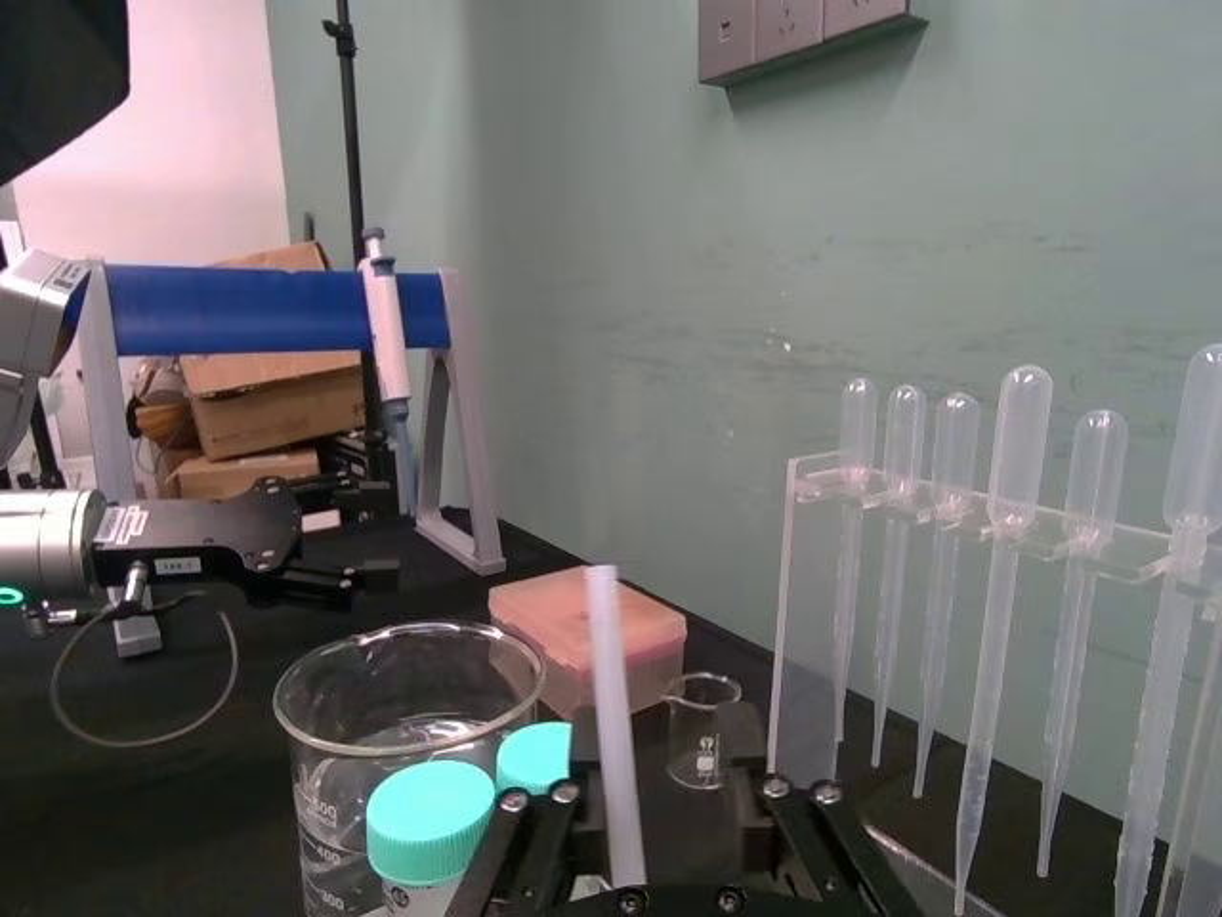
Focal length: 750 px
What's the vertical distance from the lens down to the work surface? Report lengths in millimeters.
The camera is at 250 millimetres.

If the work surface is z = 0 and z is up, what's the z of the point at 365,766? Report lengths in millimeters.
Its height is 112 millimetres.

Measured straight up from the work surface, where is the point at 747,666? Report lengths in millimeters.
Its height is 0 millimetres.

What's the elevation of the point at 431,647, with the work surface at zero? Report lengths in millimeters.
It's 109 millimetres up.

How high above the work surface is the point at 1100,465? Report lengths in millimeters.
It's 203 millimetres up.

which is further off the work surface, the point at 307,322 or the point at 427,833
The point at 307,322 is higher.

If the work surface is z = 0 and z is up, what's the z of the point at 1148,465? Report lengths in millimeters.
Its height is 126 millimetres.

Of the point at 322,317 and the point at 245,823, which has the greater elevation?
It's the point at 322,317.

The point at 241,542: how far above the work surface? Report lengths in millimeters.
Its height is 124 millimetres.

